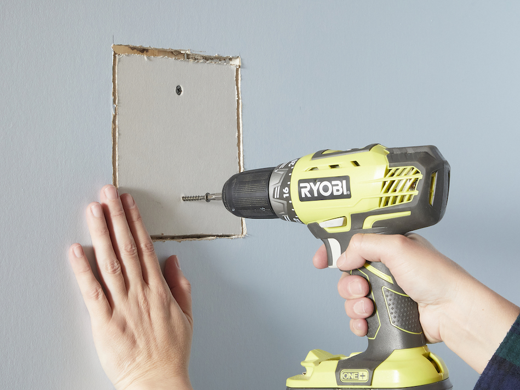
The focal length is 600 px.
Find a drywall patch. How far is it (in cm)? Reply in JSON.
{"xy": [177, 137], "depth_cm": 59.2}
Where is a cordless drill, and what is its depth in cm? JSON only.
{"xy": [394, 317], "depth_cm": 50.3}
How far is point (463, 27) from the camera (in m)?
0.742
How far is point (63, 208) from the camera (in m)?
0.542
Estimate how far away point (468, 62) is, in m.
0.745
